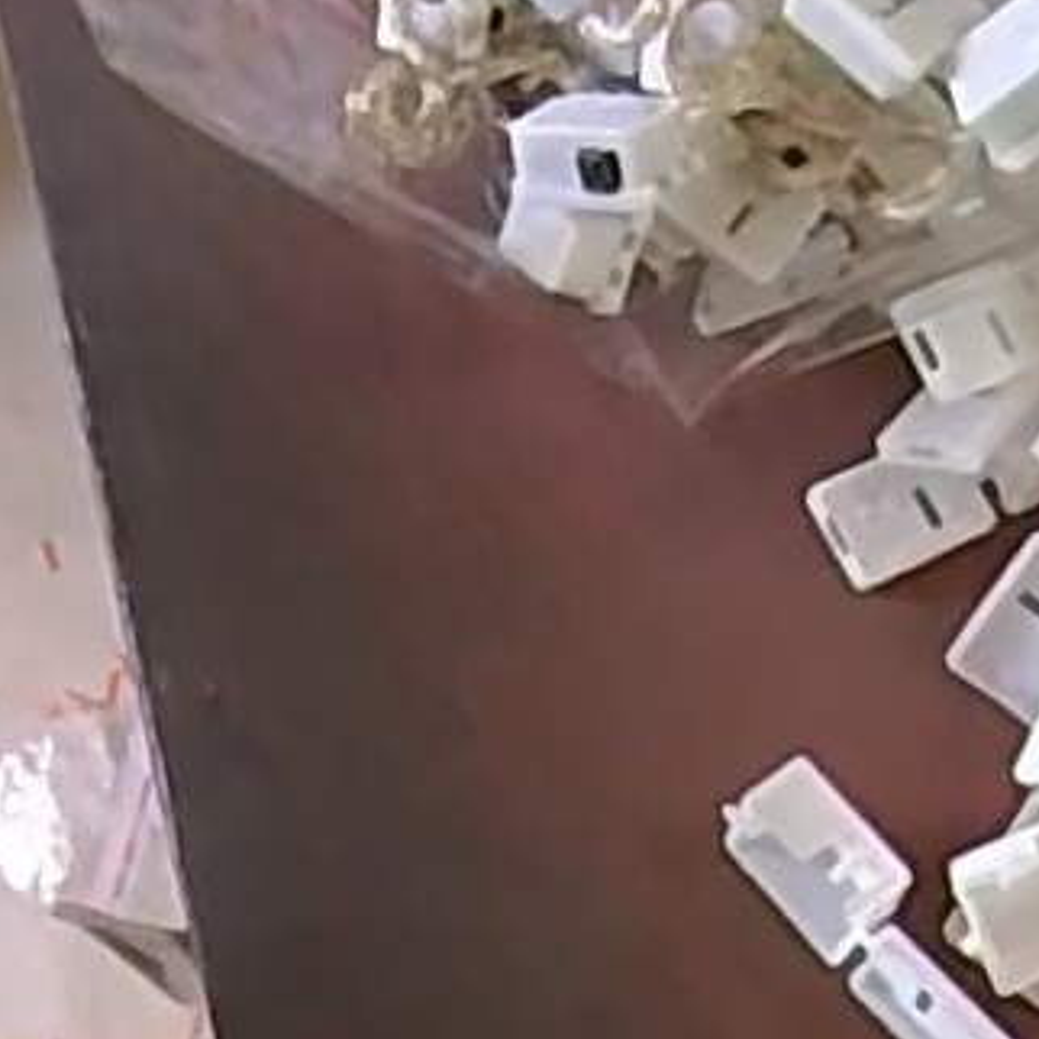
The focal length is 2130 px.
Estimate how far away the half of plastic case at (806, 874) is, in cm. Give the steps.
Edges: (751, 786), (879, 930)
Actual size ≈ 2.9 cm
Size in pixels = √((879 - 751)² + (930 - 786)²) = 193 px
Depth = focal length · actual size / size in pixels = 2130 · 2.9 / 193 = 32.0 cm
